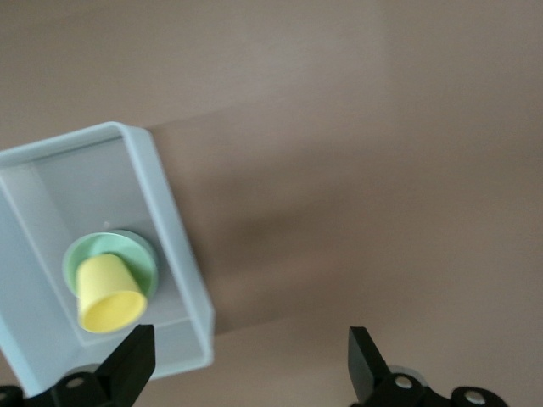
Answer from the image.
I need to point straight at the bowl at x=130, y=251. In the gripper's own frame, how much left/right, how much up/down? left by 0.198 m, down by 0.028 m
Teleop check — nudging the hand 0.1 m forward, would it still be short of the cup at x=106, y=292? yes
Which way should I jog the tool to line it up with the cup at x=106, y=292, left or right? left
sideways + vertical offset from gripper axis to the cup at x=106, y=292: left by 0.192 m, down by 0.061 m
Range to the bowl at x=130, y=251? 0.472 m
